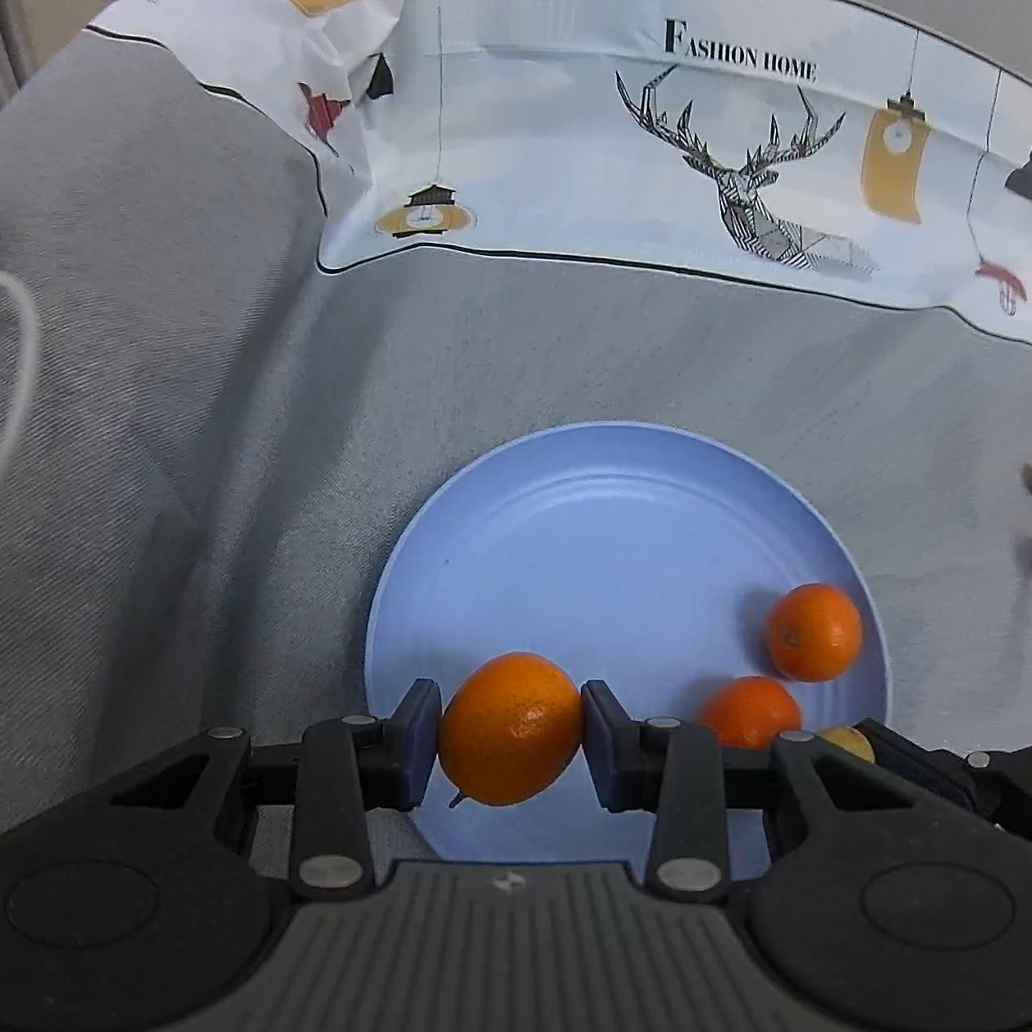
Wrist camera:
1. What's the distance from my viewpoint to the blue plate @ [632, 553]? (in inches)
Around 9.3 in
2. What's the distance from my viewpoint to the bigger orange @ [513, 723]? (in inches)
Around 5.1 in
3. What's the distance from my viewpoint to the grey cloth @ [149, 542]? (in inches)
Around 5.9 in
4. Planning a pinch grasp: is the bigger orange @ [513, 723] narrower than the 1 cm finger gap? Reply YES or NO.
NO
